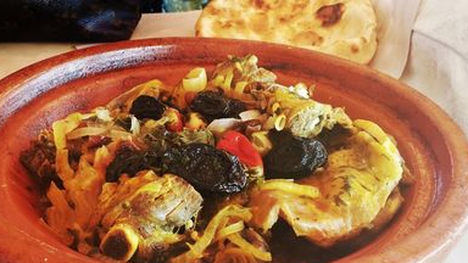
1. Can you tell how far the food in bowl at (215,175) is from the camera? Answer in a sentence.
It's 46.9 centimetres away.
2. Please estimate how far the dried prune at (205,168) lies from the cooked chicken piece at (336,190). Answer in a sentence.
They're about 7.0 centimetres apart.
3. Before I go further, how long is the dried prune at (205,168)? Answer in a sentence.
It's about 4.6 centimetres long.
